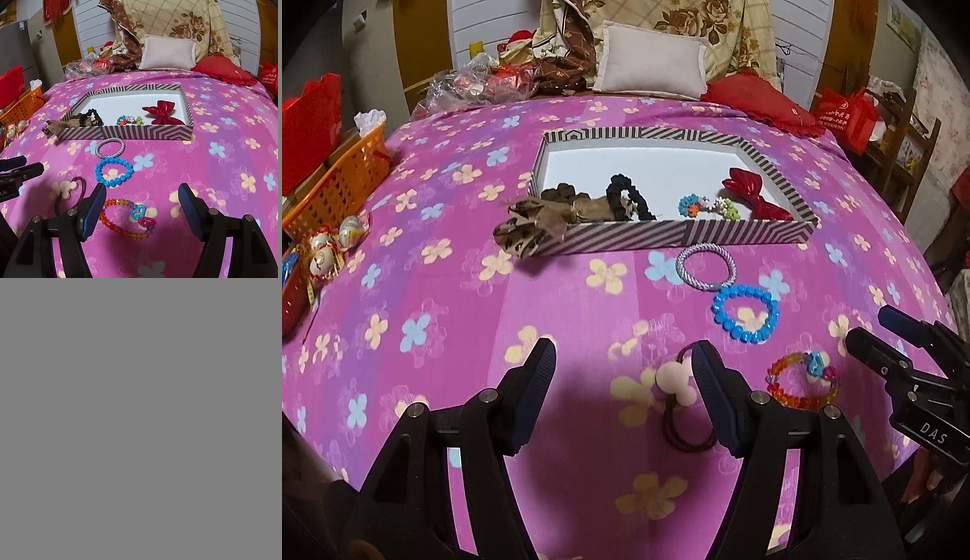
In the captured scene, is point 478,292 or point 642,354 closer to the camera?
point 642,354

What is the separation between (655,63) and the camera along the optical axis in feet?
2.299

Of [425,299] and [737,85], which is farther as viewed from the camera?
[737,85]

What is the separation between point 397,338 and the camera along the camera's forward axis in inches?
7.12

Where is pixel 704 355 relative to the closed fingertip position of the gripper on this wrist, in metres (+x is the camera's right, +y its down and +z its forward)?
(0.035, -0.004, -0.026)

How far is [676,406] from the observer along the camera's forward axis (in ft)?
0.556

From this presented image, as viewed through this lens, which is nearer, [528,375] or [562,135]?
[528,375]

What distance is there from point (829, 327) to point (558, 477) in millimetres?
276

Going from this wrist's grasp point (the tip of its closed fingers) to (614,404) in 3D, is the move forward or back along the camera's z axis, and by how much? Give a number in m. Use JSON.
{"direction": "forward", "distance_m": 0.039}

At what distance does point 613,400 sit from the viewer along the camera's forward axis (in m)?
0.171

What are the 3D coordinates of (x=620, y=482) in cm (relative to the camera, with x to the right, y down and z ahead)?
(-0.1, 13.0, 13.6)

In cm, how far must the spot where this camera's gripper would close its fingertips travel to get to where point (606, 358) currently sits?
6.4

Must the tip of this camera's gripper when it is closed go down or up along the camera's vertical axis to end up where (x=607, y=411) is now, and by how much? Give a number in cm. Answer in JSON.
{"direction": "down", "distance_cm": 5.4}

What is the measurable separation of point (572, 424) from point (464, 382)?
9.1 cm

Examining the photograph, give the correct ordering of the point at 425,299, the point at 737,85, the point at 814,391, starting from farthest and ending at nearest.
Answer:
the point at 737,85
the point at 425,299
the point at 814,391

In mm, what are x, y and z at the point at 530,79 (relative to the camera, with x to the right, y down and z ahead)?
(-326, -712, 690)

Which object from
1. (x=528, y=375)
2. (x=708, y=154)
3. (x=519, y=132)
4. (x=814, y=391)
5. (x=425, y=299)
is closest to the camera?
(x=528, y=375)

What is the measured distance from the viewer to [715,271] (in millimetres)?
244

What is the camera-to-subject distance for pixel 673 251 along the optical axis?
257 millimetres

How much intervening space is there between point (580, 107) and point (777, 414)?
2.177 ft

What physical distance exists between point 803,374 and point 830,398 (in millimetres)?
40

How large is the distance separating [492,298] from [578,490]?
6.72 inches

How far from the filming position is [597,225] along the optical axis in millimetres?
220

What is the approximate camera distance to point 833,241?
29.1 centimetres

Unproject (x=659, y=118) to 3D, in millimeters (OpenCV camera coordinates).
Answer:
(78, -341, 475)

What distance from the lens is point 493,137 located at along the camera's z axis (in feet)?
1.416

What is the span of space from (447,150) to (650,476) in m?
0.614
